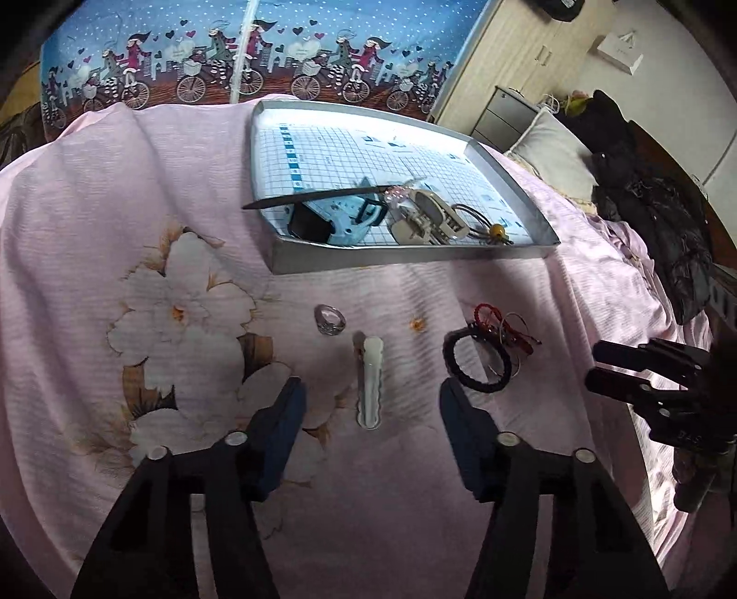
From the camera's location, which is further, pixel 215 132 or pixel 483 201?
pixel 483 201

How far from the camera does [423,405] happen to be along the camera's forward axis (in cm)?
16.2

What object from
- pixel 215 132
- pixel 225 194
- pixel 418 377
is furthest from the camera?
pixel 215 132

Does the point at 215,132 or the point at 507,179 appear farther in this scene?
the point at 507,179

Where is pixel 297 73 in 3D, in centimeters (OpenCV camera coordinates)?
(-22.3, -73.0, 62.0)

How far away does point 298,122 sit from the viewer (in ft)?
0.96

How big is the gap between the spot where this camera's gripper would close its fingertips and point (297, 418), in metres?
0.04

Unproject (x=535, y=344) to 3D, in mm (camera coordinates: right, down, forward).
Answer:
(155, 32, 232)

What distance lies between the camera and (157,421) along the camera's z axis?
0.10m

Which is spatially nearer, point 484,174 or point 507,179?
point 507,179

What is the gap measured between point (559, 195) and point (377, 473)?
61.9cm

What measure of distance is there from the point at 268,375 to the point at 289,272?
7.5 centimetres

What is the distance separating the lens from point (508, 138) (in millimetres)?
953

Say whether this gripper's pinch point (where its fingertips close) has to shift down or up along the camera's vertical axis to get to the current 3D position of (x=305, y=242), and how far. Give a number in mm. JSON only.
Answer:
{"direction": "up", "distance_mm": 77}

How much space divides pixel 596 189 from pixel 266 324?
3.281ft

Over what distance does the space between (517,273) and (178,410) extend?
32.1 cm

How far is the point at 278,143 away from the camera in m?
0.26

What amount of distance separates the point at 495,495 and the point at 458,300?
0.18m

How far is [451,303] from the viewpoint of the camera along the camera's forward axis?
21.9 cm

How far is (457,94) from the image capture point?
913 mm

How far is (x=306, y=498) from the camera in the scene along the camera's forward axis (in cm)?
11.5

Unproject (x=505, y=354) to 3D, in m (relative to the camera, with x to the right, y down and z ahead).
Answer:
(0.106, 0.034, 0.202)

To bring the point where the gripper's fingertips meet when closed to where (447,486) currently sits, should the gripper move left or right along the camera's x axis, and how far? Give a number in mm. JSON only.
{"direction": "right", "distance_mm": 43}

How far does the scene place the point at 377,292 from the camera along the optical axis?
205 millimetres

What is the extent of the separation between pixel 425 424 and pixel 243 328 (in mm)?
119

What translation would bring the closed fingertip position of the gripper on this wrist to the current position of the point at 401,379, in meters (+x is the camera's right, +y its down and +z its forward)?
(0.020, 0.008, 0.041)

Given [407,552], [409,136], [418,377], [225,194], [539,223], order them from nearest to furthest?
[407,552] → [418,377] → [225,194] → [539,223] → [409,136]
